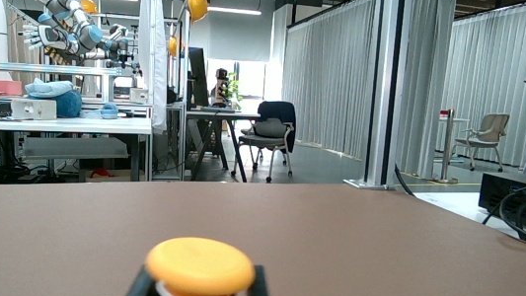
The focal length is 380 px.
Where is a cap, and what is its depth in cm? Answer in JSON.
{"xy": [199, 267], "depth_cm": 12.5}
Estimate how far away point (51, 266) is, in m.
0.285
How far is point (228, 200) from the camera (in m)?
0.487
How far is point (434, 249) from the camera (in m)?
0.361
